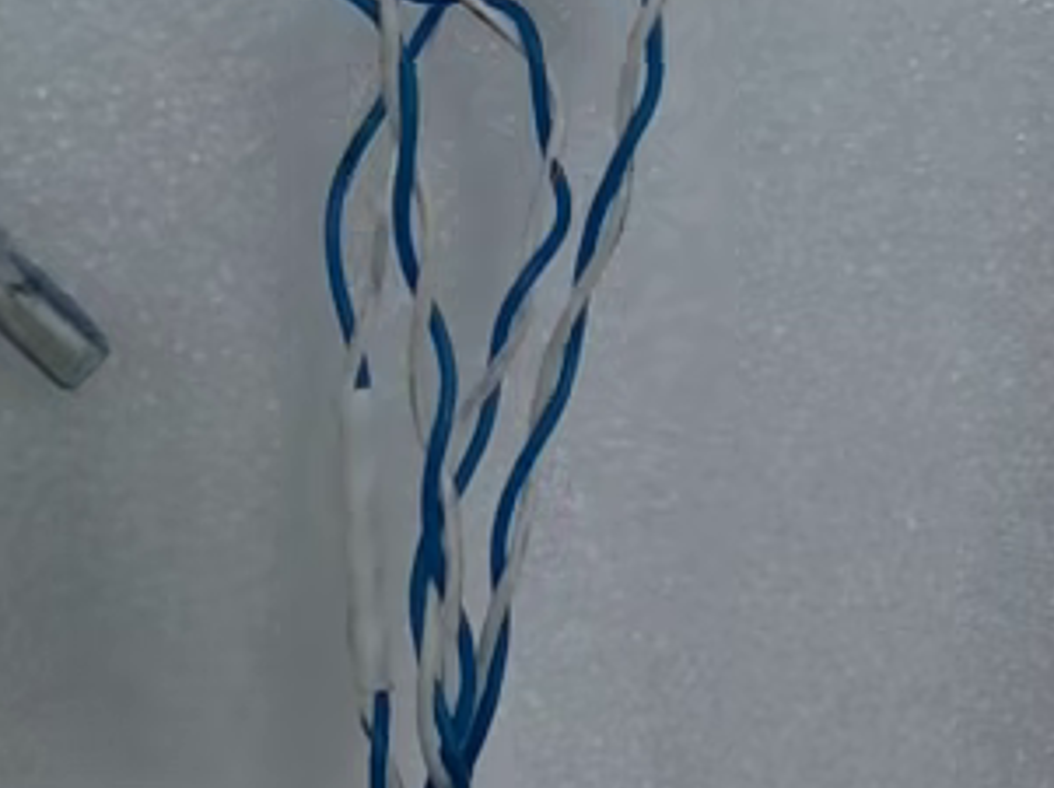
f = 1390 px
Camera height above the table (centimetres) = 10.7
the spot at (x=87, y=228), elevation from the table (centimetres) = 0.0
